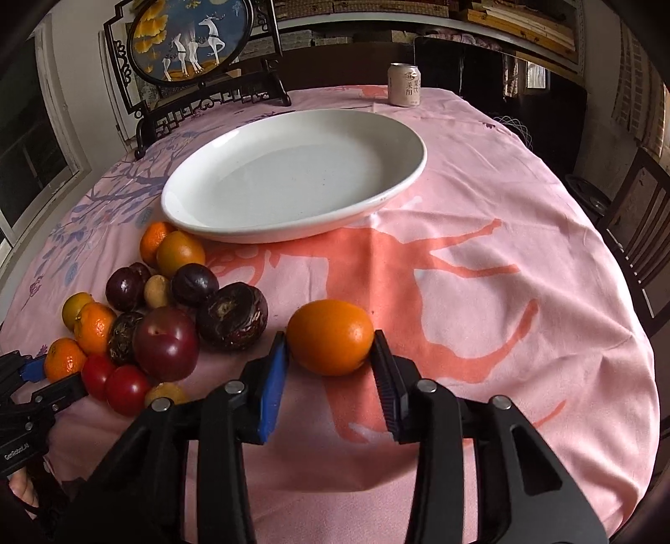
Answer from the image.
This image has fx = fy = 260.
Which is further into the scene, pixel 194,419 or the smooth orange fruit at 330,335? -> smooth orange fruit at 330,335
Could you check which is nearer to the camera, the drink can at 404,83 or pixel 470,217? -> pixel 470,217
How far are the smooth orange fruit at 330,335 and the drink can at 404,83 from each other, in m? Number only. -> 0.484
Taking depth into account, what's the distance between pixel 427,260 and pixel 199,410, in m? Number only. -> 0.148
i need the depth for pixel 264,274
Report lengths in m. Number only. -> 0.166
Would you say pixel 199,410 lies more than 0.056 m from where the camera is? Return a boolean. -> True
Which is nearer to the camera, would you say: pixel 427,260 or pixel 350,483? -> pixel 350,483
